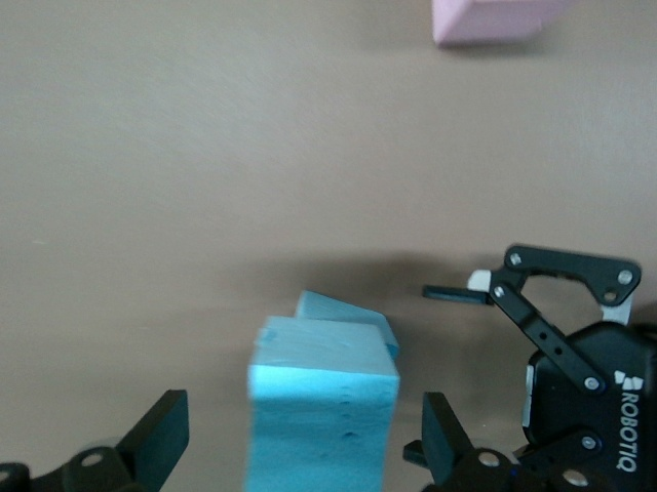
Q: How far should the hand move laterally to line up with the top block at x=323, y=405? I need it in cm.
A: Right by 0.7cm
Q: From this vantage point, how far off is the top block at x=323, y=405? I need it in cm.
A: 14.7cm
